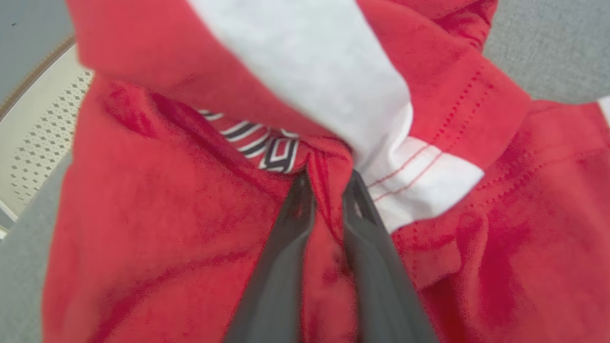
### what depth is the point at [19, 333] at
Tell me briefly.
About 12.2 cm.

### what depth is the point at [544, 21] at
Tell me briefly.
About 11.5 cm.

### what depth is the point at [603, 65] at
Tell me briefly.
About 10.5 cm.

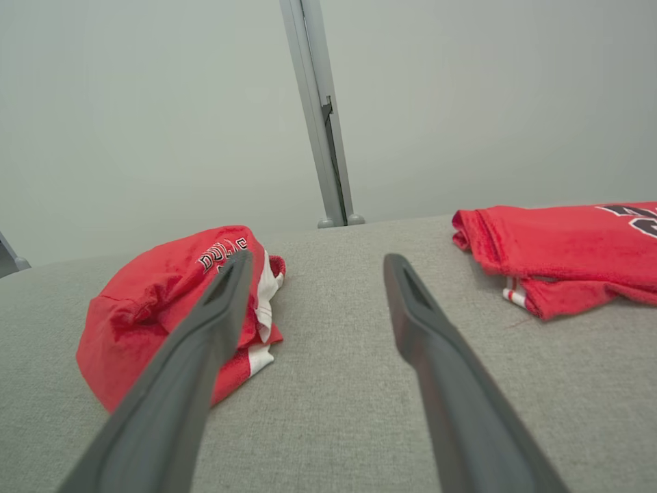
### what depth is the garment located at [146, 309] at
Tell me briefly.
About 22.2 cm.

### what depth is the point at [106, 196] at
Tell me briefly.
About 81.8 cm.

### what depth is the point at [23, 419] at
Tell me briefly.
About 25.5 cm.

